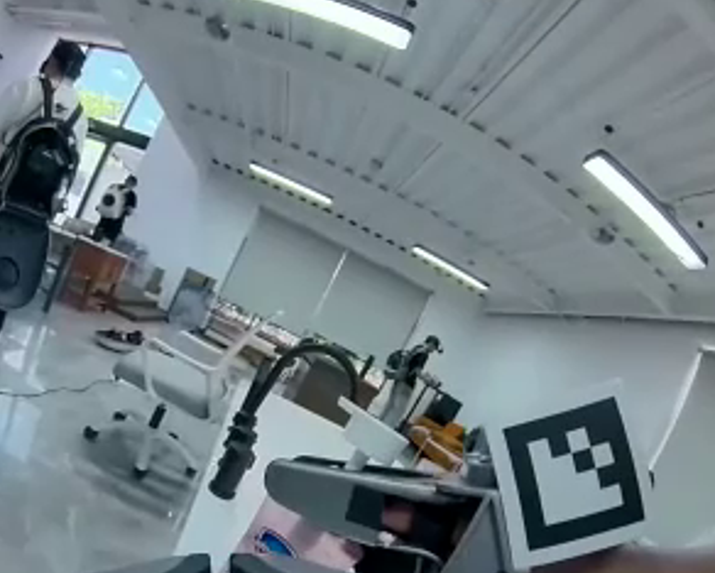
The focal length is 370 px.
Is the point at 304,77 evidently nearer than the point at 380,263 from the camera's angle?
Yes

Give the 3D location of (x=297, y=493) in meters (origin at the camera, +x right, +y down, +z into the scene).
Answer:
(-0.026, 0.108, 0.175)

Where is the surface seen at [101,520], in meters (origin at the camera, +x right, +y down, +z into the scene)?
(-0.793, 0.752, 0.834)

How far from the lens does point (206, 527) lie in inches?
15.04

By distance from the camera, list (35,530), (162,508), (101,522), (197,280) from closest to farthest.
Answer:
1. (35,530)
2. (101,522)
3. (162,508)
4. (197,280)

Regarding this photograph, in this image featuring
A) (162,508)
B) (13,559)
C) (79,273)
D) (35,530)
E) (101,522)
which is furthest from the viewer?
(79,273)

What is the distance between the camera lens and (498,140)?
307.3 centimetres

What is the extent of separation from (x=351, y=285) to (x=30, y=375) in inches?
150.22

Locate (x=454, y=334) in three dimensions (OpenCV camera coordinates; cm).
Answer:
(133.8, 62.2, 530.0)

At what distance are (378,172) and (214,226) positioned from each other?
85.14 inches

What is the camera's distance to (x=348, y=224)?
15.965ft

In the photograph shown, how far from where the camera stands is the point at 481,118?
9.609 feet

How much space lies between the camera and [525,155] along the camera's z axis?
3079 millimetres

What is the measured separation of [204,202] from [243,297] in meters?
1.436

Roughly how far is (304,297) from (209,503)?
429.9 centimetres

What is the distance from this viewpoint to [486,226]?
175.29 inches

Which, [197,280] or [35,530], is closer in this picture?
[35,530]

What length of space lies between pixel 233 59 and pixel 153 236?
260.2cm

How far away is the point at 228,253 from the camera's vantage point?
185.37 inches

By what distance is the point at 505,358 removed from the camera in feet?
17.353

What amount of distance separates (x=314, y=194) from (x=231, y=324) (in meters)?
1.942

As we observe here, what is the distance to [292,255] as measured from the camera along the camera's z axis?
15.558 ft

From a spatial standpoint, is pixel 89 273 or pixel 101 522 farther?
pixel 89 273
